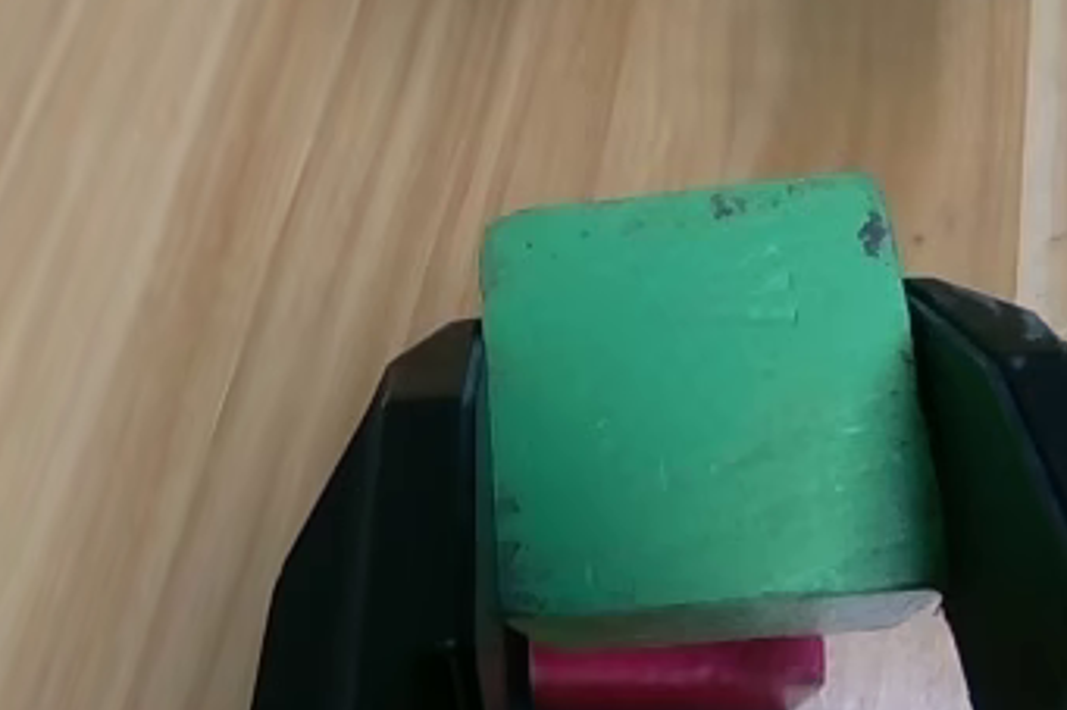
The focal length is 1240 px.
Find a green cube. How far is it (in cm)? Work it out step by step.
Location: (705, 392)
Edge pixels: (689, 191), (726, 636)
Apparent size = √((726 - 689)² + (636 - 191)²) = 447 px
Physical size ≈ 4.6 cm
Depth = focal length × physical size / apparent size = 1240 × 4.6 / 447 = 12.8 cm
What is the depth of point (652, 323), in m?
0.13
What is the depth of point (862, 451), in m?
0.12
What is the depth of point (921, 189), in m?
0.24
